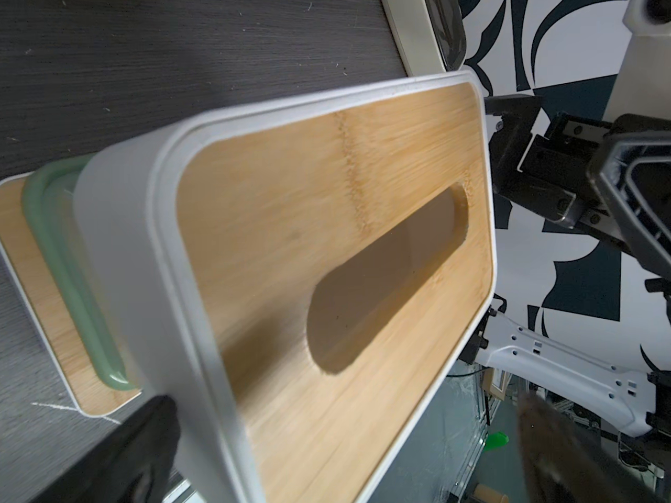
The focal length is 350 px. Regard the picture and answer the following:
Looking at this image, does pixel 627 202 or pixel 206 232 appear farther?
pixel 627 202

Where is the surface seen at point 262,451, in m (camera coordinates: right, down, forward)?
(-0.018, 0.047, 0.094)

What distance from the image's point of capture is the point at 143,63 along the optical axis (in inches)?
11.04

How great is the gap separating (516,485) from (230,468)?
4.543 feet

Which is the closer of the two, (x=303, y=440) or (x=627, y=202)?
(x=303, y=440)

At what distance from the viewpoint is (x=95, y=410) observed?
0.199 metres

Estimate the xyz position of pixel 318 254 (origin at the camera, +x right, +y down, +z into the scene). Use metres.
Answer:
(-0.005, 0.000, 0.100)

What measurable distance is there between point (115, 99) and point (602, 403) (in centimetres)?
59.8

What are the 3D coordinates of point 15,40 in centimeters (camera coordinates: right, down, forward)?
(-21.1, -13.1, 22.2)

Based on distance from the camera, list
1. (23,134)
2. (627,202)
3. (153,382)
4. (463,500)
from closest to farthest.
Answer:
(153,382) → (627,202) → (23,134) → (463,500)

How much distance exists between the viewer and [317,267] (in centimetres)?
10.0

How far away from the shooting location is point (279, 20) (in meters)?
0.377

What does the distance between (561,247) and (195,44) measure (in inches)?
28.85

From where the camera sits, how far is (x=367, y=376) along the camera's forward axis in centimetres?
12.3

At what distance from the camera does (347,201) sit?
0.109 m

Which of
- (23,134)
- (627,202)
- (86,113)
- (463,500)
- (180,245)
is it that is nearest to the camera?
(180,245)

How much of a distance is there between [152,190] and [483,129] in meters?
0.175

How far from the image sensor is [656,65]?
184mm

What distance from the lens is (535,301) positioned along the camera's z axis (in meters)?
0.786

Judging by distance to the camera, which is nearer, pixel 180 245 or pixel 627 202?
pixel 180 245

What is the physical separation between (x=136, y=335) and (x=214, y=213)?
0.045 m

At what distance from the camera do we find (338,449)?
115 millimetres

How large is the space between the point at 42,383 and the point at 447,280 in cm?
28.6
